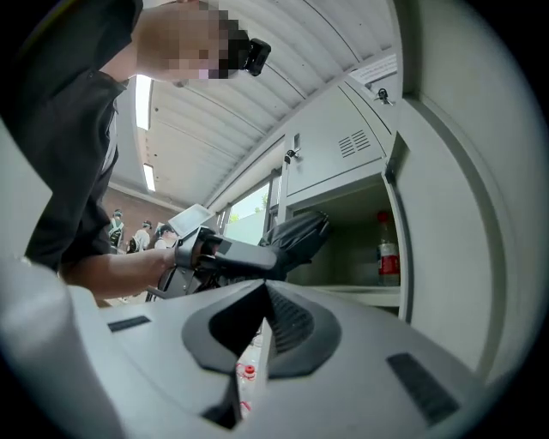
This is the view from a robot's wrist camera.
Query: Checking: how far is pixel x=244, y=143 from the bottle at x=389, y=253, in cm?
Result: 230.2 cm.
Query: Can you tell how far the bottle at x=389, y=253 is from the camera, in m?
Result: 0.292 m.
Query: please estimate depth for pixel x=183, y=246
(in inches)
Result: 5.7 in.
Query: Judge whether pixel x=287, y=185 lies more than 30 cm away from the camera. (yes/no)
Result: Yes.
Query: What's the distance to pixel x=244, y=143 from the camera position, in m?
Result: 1.970 m.
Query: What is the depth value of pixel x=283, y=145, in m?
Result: 1.590 m.
